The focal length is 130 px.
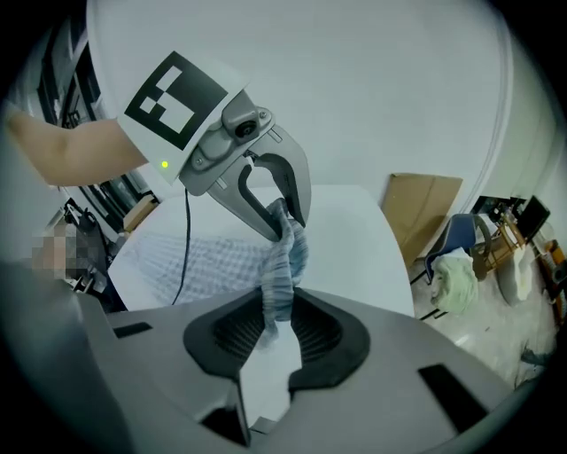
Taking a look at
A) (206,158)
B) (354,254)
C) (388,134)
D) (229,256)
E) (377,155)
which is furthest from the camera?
(377,155)

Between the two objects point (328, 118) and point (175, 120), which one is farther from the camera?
point (328, 118)

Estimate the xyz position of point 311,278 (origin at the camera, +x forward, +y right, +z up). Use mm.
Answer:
(240, 58, -106)

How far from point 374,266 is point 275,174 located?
249 millimetres

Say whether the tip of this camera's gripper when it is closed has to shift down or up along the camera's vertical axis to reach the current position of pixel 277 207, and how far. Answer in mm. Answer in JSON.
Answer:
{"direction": "up", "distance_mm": 71}

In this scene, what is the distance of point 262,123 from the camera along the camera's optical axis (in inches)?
4.02

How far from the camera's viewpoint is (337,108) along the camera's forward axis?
0.388m

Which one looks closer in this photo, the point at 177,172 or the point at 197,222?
the point at 177,172

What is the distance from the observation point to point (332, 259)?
0.259 metres

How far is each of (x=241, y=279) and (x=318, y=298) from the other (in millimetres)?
219

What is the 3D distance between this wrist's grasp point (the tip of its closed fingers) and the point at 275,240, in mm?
55

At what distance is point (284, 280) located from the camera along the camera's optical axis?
0.331 ft

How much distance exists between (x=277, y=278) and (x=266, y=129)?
13.1 centimetres

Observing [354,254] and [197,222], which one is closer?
[354,254]

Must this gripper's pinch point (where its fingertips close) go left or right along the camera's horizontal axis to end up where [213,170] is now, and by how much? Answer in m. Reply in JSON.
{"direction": "left", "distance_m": 0.054}

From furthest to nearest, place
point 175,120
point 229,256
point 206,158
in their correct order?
1. point 229,256
2. point 206,158
3. point 175,120

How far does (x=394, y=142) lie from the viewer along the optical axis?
1.395 feet

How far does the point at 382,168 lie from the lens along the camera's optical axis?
52.1cm

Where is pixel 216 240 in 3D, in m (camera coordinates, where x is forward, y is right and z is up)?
(0.347, -0.176, -0.049)

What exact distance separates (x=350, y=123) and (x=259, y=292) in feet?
2.033

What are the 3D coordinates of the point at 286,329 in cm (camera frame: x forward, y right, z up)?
(18.3, 1.0, -17.2)

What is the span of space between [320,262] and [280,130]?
0.778ft

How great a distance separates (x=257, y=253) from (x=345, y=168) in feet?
1.759

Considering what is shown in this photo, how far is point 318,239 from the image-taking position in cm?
30.1

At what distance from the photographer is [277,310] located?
9.8 centimetres

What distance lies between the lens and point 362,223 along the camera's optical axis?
307 millimetres

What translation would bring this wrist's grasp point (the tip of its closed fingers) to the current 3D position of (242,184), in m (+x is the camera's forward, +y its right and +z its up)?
(0.019, -0.030, 0.090)
